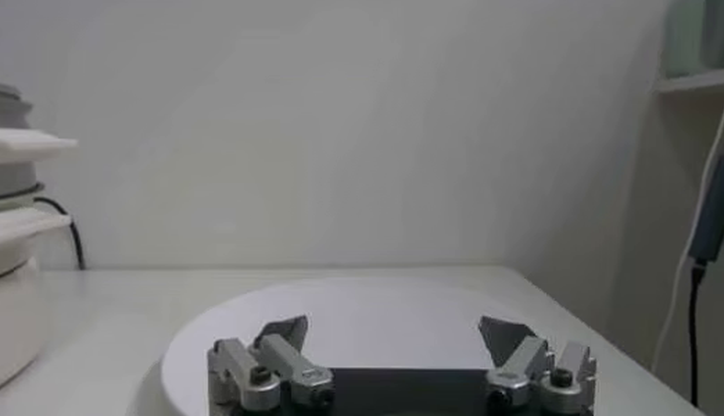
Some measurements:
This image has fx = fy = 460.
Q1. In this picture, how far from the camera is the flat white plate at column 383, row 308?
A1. 49.3cm.

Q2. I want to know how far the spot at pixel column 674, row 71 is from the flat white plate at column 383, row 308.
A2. 57.3cm.

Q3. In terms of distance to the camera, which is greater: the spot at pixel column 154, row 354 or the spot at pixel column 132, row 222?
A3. The spot at pixel column 132, row 222.

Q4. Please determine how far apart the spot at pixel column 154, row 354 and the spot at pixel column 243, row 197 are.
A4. 28.8cm.

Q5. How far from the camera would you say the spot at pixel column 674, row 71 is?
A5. 66.8cm.

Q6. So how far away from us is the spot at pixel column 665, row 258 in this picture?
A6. 73.8cm.

